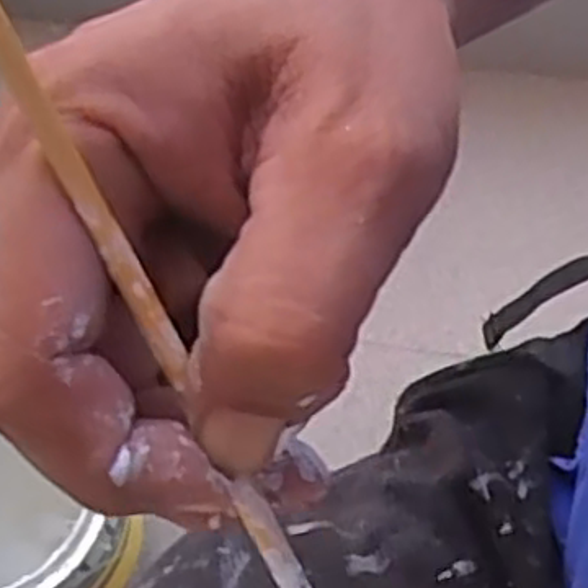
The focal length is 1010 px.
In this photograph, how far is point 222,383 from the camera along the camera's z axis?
163 millimetres

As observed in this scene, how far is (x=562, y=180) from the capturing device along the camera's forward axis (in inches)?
34.09

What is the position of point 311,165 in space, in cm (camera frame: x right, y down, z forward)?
(0.2, -2.0, 16.2)

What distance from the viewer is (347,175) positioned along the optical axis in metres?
0.161

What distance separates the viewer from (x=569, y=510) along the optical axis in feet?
1.132

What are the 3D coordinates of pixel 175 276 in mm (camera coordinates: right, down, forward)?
(-24, -3, 208)

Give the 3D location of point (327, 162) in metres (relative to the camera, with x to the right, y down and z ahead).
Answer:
(0.005, -0.020, 0.162)

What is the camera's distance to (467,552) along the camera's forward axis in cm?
32.6

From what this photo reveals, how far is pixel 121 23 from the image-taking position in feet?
0.554

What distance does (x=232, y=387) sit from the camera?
16.3cm

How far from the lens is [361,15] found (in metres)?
0.180

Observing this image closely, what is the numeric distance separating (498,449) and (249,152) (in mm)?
212

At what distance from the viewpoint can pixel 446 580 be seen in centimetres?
31.8
